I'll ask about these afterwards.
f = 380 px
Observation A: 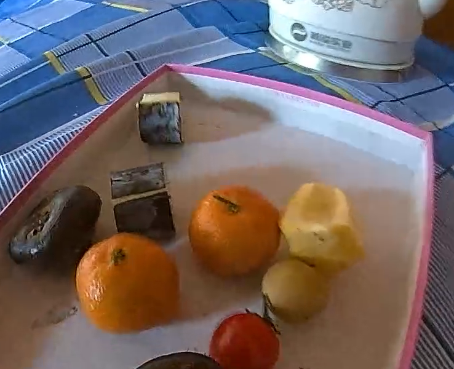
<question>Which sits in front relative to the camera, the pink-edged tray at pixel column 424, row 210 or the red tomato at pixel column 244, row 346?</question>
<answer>Pretty sure it's the red tomato.</answer>
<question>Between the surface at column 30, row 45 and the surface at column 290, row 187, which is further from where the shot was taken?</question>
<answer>the surface at column 30, row 45</answer>
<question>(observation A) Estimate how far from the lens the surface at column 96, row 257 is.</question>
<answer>Approximately 137mm.</answer>
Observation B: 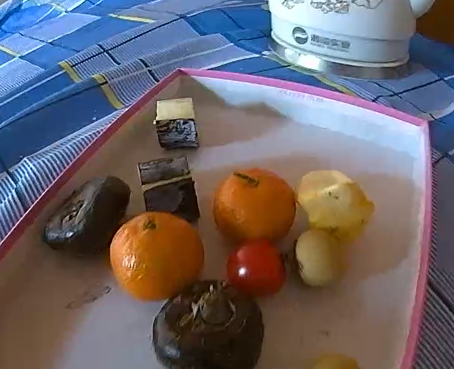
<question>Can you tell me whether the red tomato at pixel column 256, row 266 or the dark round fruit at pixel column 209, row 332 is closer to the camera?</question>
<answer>Going with the dark round fruit.</answer>
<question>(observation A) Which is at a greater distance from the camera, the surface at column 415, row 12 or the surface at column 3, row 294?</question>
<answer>That's the surface at column 415, row 12.</answer>
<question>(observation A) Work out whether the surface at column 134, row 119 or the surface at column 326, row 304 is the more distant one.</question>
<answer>The surface at column 134, row 119, by depth.</answer>
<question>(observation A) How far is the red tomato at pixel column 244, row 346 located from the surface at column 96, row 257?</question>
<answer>About 66mm apart.</answer>
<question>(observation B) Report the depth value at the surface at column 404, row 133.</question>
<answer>The depth is 238mm.</answer>
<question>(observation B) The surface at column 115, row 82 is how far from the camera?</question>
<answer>Approximately 332mm.</answer>
